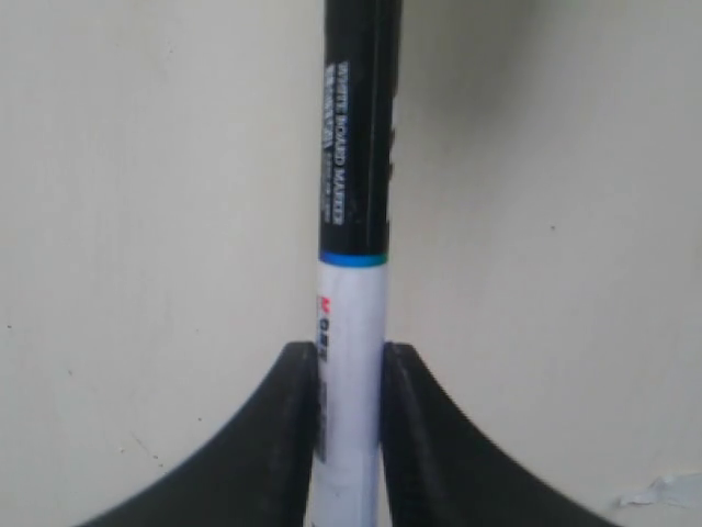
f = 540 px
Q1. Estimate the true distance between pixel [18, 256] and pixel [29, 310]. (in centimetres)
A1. Just about 2.4 centimetres.

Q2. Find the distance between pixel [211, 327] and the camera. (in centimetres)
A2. The depth is 21.1 centimetres.

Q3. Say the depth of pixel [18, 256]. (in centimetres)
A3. It's roughly 21.5 centimetres from the lens.

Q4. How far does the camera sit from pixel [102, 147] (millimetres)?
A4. Maybe 190 millimetres.

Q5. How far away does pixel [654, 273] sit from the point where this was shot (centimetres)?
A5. 17.2 centimetres from the camera.

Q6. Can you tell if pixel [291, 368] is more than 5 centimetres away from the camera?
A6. yes

